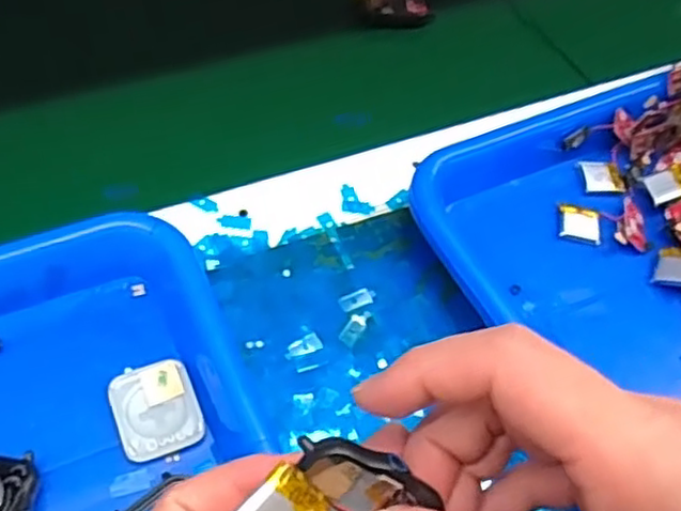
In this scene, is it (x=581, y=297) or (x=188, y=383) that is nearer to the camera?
(x=188, y=383)

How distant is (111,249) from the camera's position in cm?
31.6

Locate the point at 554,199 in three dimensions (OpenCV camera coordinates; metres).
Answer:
(0.110, -0.029, 0.380)

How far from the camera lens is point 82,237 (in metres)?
0.311

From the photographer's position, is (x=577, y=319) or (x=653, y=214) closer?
(x=577, y=319)

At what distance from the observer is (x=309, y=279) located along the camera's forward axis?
0.345 meters

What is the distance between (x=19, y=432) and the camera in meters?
0.287

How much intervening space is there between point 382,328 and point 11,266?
16.6 cm

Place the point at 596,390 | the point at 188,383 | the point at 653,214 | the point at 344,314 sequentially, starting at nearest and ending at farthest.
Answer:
the point at 596,390
the point at 188,383
the point at 344,314
the point at 653,214

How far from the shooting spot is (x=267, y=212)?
36.5 centimetres

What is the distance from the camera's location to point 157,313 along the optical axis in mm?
324

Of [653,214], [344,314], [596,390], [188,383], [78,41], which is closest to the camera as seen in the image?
[596,390]

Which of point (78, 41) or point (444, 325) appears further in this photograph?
point (78, 41)

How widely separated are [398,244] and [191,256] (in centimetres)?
10.6

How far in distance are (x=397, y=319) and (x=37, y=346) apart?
0.162 metres

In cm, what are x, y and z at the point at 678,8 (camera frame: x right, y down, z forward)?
(61.2, -44.9, 136.0)

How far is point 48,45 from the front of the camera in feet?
3.216

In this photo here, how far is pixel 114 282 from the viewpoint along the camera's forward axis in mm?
329

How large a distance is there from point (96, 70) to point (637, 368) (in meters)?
0.904

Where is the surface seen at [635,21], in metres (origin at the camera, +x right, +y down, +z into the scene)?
(0.574, -0.455, 1.457)

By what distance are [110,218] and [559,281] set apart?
0.210 m

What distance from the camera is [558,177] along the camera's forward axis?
0.390 meters

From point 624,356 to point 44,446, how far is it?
0.254 meters
